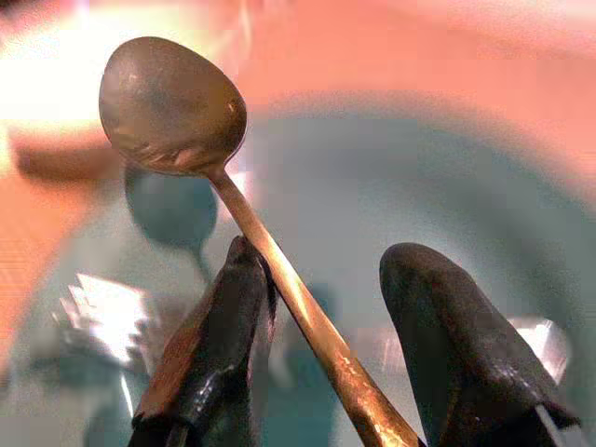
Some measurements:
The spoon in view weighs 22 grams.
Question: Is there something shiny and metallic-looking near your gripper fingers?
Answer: Yes, there is a shiny, metallic-looking utensil near my gripper fingers.

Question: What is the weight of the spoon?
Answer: 22 grams

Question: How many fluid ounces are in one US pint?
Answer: There are 16 US fluid ounces in one US pint.

Question: The spoon at [176, 107] and the surface at [418, 160]: which one is nearer to the camera? Use a full sentence.
Answer: Of the spoon at [176, 107] and the surface at [418, 160], the lower depth value goes to the spoon at [176, 107].

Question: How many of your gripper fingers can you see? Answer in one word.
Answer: Two

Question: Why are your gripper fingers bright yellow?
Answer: My gripper fingers aren't bright yellow; they are dark, close to black.

